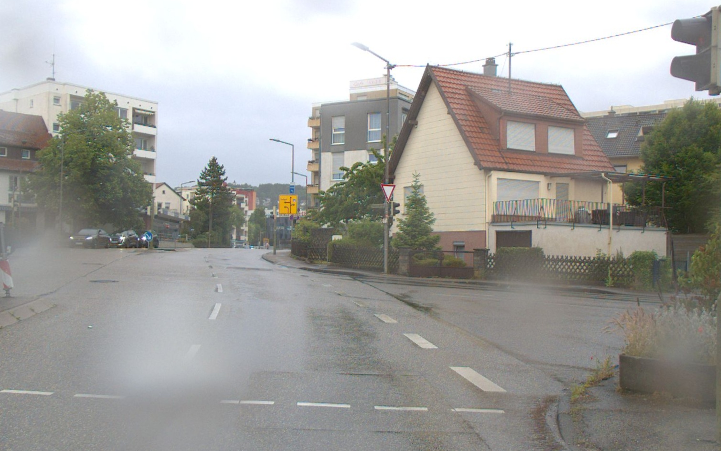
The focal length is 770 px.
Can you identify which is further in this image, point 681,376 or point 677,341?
point 677,341

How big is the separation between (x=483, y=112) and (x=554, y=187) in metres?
4.48

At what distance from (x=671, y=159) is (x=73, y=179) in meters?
50.7

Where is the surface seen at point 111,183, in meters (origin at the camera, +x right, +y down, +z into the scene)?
(-23.15, -3.73, 71.28)

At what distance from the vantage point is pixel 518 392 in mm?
7763

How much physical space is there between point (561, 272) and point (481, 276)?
3099 mm

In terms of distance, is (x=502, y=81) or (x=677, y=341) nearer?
(x=677, y=341)

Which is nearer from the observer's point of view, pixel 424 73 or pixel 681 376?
pixel 681 376

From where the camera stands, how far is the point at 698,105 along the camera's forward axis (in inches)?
1643

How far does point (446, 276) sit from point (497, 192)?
5124 mm

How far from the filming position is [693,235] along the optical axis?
41257 mm

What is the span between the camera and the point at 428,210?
36.4 meters

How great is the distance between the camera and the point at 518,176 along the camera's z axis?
33.6m

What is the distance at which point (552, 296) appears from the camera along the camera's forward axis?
20794 millimetres

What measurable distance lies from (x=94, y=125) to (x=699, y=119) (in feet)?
172

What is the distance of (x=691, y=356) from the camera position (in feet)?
23.2

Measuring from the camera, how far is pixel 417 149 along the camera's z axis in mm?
37413

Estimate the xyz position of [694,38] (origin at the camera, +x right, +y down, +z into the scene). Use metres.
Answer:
(2.54, -1.36, 5.96)

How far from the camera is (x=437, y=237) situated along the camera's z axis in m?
32.0

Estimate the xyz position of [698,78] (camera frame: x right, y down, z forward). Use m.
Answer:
(2.60, -1.08, 6.01)

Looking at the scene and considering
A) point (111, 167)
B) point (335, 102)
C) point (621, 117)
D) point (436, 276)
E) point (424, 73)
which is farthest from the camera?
point (111, 167)

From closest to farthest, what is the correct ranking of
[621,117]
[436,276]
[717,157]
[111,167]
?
[436,276], [717,157], [621,117], [111,167]

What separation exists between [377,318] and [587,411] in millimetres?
7962
